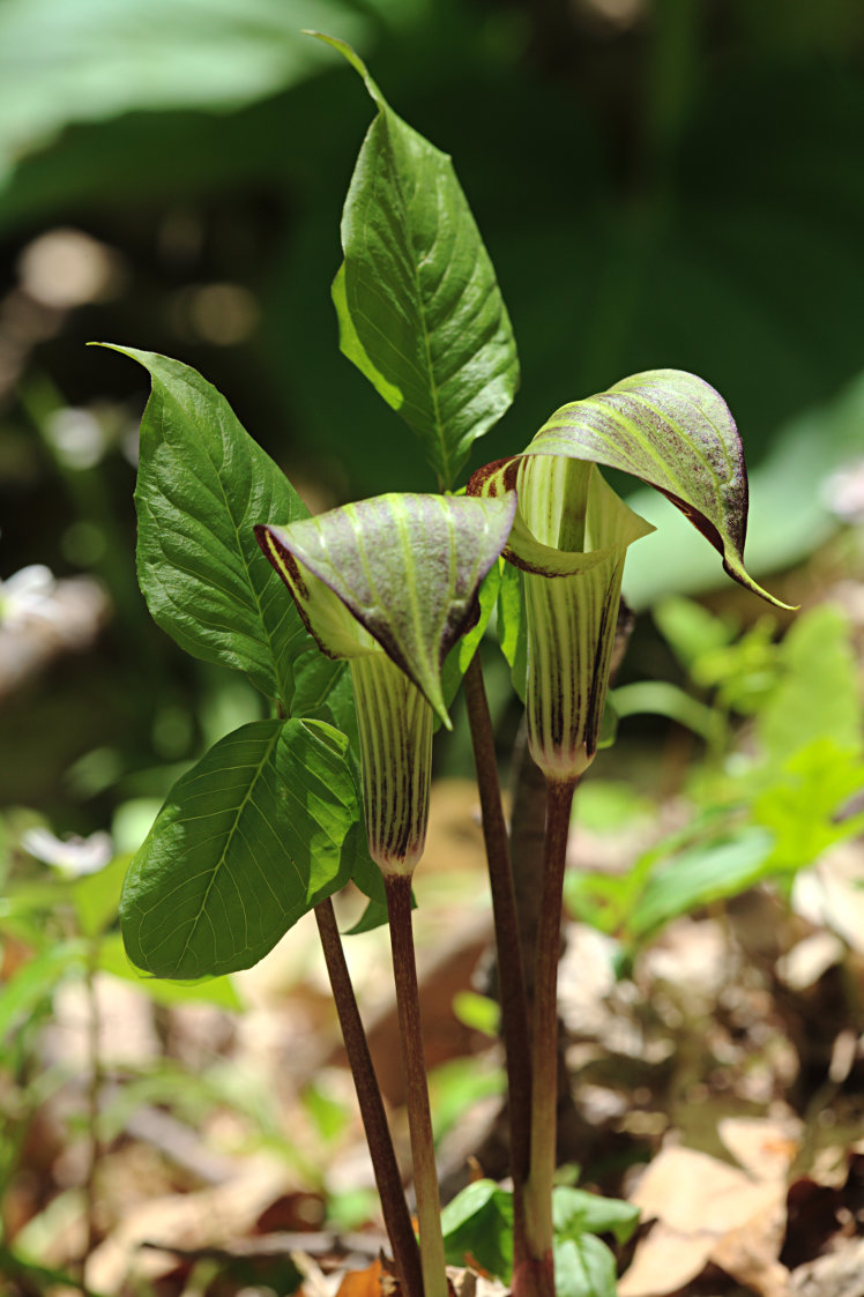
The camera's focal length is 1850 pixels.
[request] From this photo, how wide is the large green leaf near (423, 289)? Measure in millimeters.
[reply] 39 millimeters
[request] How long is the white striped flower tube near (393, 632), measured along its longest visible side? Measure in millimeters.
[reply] 74 millimeters
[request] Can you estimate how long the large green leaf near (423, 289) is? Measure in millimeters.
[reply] 110 millimeters
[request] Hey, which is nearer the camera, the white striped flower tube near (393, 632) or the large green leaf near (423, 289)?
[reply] the white striped flower tube
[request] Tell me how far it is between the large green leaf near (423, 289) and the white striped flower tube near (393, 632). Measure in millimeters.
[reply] 129 millimeters
